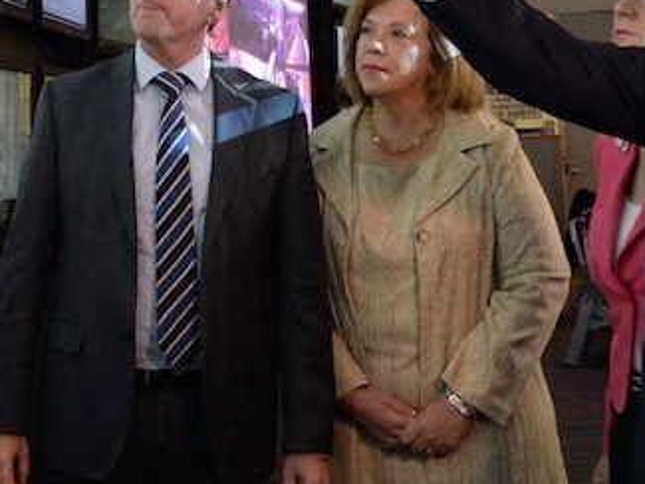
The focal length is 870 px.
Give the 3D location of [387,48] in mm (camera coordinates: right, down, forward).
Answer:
(127, -374, 1657)

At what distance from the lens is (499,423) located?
5.15ft

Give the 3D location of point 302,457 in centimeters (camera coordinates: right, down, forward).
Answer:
(-3, 36, 148)

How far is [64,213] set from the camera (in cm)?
144

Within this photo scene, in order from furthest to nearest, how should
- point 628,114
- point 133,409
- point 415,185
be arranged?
point 415,185
point 133,409
point 628,114

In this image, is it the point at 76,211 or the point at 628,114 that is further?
the point at 76,211

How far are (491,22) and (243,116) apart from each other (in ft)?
1.88

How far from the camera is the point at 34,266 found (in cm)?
143

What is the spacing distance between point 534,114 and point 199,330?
8.78 m

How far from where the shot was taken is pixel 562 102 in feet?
3.65

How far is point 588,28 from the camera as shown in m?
10.2

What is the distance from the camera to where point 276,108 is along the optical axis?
60.5 inches

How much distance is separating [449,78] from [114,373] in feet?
2.83

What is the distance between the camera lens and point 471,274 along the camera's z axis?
163cm

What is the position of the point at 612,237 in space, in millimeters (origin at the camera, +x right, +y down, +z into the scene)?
(499, -10, 1494)

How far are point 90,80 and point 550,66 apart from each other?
802 mm

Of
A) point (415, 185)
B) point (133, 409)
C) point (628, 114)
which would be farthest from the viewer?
point (415, 185)

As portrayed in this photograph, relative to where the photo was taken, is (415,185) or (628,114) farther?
(415,185)

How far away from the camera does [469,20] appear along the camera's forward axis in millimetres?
1026

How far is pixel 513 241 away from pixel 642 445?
0.64 m

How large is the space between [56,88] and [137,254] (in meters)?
0.34

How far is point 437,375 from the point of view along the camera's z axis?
5.22 feet
